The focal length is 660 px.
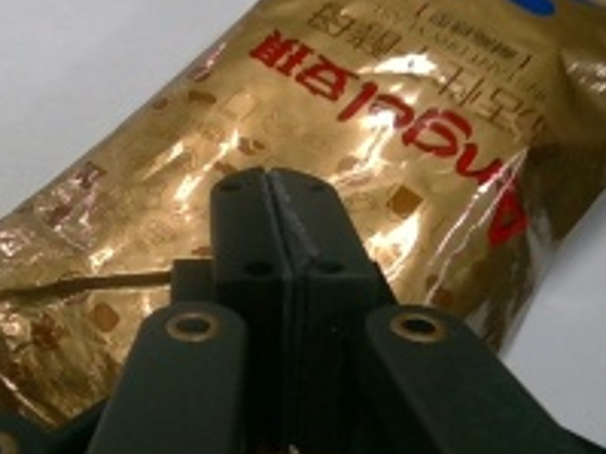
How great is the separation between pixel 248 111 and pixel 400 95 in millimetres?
29

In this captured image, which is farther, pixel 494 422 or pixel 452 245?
pixel 452 245

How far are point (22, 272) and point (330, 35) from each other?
0.08 meters

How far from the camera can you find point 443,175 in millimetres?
121

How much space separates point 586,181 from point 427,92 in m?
0.04

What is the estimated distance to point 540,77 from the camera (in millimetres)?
136

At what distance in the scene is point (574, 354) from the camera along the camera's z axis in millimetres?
147

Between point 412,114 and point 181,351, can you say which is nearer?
point 181,351

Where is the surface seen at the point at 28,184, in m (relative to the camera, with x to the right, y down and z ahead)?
(-0.060, -0.009, 0.139)

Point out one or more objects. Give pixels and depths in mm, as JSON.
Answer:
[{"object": "crinkled foil", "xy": [369, 105], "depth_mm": 127}]

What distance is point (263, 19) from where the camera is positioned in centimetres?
13.8

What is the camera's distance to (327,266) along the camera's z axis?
80mm

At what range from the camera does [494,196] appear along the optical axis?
0.12 metres

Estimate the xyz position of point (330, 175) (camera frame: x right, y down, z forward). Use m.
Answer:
(0.004, -0.009, 0.119)

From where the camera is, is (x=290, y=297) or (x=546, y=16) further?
(x=546, y=16)

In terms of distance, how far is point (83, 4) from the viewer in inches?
6.68

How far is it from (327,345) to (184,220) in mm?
44

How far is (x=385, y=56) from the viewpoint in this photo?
133 millimetres
